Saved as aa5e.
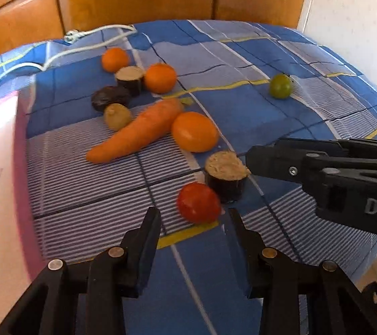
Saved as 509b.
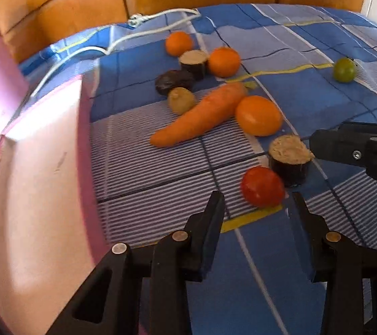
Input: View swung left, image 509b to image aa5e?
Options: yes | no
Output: no
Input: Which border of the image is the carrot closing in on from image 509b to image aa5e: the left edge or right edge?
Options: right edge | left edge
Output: left edge
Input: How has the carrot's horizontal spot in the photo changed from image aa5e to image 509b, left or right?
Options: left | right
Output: right
